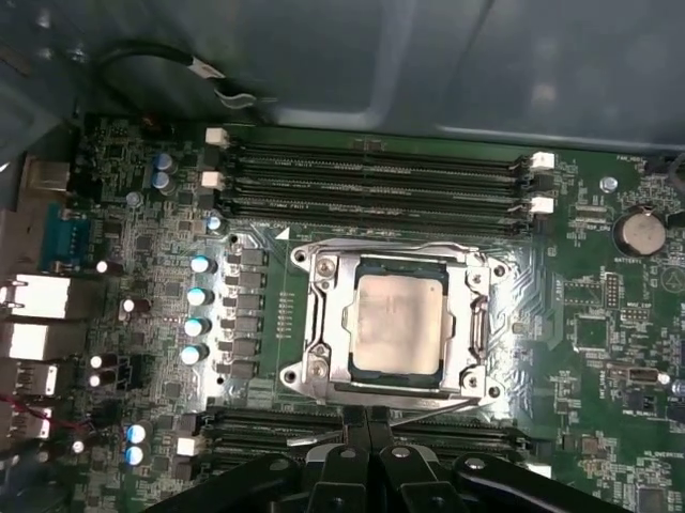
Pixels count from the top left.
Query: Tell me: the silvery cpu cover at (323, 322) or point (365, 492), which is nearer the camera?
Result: Point (365, 492).
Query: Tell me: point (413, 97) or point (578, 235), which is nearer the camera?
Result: Point (413, 97).
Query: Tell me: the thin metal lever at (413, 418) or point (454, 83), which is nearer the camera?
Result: Point (454, 83).
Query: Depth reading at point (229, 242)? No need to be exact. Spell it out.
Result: Twenty centimetres.
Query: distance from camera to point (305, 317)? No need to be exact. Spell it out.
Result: Twenty centimetres.
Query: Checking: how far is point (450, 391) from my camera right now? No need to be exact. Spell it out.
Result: Nineteen centimetres.
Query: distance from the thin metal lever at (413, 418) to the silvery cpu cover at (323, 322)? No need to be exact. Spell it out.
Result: Six centimetres.
